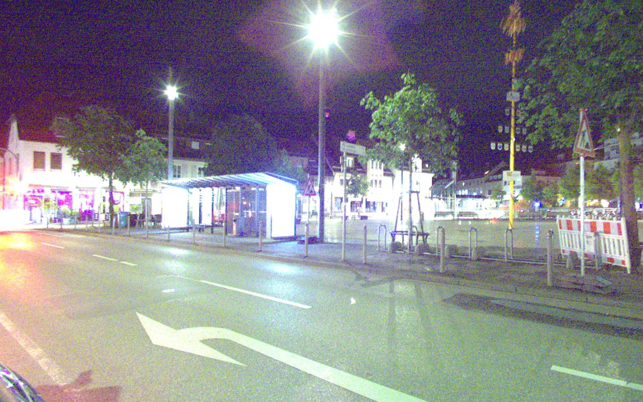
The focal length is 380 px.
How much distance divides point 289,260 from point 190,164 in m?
34.2

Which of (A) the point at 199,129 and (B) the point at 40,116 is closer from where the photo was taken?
(B) the point at 40,116

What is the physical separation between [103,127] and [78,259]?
1856 cm

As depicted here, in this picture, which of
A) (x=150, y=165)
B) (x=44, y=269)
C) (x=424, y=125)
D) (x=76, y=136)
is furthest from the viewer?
(x=76, y=136)

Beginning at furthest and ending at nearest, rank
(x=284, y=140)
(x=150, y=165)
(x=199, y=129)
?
(x=284, y=140)
(x=199, y=129)
(x=150, y=165)

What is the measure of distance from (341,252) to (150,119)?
38203 mm

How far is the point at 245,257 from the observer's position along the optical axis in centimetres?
1111

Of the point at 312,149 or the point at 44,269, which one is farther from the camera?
the point at 312,149

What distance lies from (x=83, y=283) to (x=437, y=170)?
34.7 feet

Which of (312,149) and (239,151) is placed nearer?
(239,151)

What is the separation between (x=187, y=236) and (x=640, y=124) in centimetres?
1691

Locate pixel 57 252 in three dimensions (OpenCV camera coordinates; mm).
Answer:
(-8577, 1630, 12496)

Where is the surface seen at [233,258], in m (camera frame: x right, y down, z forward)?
(-2.55, 1.61, 11.07)

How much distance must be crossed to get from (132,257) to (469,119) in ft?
35.3

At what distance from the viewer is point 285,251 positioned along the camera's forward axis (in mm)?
12102

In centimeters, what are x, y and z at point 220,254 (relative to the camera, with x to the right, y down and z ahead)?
(-321, 165, 1223)

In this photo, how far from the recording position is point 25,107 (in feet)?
115

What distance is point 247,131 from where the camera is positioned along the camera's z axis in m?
35.1

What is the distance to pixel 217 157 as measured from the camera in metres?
34.2

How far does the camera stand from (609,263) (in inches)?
329

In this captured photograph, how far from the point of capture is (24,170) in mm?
32663

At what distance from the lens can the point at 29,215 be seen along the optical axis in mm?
34167

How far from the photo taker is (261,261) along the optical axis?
10.3 meters
